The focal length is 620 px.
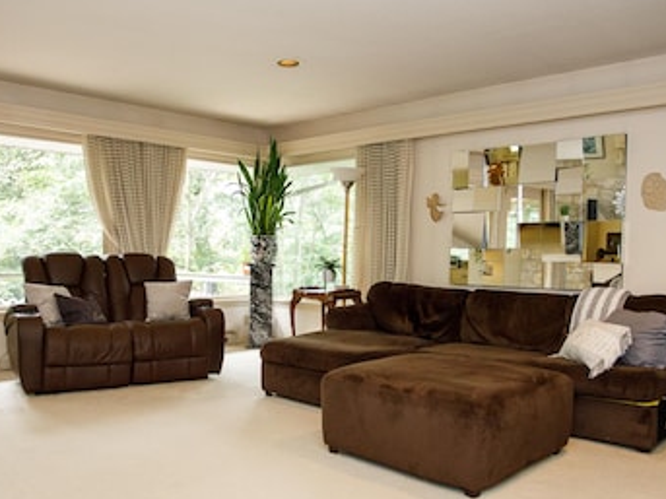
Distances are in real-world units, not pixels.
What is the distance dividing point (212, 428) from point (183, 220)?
12.1ft

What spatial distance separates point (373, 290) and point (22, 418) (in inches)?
115

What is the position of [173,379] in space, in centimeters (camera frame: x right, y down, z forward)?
(-127, 104, 483)

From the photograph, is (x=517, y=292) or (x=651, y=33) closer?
(x=651, y=33)

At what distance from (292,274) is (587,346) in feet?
13.2

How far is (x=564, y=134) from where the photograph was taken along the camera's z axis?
4872 millimetres

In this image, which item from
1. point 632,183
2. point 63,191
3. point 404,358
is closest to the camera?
point 404,358

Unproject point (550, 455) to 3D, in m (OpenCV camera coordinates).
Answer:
(1.16, 1.10, 3.28)

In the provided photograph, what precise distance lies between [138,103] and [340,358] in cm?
350

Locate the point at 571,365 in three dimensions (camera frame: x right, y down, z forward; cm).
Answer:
(141, 70, 369)

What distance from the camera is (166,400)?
426cm

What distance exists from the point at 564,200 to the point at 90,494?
385 cm

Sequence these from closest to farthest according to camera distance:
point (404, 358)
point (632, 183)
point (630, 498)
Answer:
point (630, 498), point (404, 358), point (632, 183)

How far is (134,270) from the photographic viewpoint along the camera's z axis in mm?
5451

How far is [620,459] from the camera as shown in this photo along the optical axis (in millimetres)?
3299

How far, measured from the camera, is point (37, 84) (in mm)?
5343

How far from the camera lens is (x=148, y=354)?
4678 mm

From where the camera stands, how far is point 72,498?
2.56m

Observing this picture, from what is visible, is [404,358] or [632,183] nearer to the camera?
[404,358]

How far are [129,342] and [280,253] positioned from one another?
2.90 m

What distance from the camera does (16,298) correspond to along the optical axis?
5.61 metres

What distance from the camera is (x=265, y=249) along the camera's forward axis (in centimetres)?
637

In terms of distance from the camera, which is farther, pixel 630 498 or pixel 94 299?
pixel 94 299
